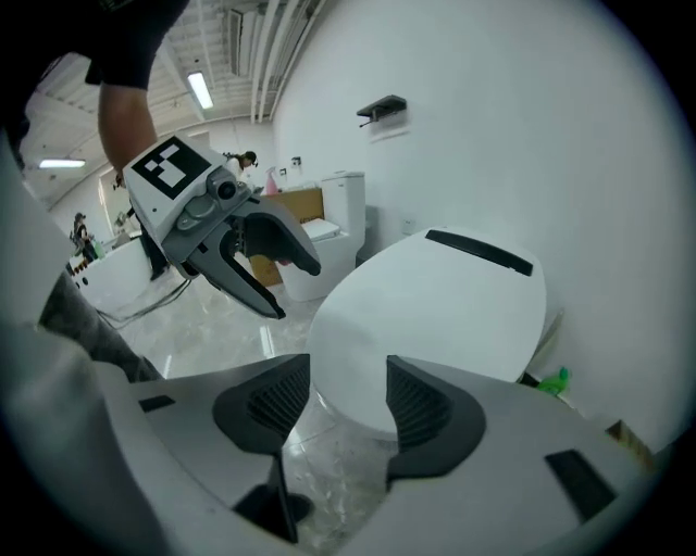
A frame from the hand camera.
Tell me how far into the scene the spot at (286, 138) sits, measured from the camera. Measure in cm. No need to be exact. Around 234 centimeters
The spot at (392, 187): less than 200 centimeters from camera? Yes
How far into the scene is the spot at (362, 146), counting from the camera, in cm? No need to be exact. Around 92 centimeters
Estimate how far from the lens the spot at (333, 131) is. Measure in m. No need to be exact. Around 1.14 meters
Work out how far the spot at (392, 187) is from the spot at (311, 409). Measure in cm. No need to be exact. Around 112 centimeters
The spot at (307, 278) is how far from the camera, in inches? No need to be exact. Around 38 inches
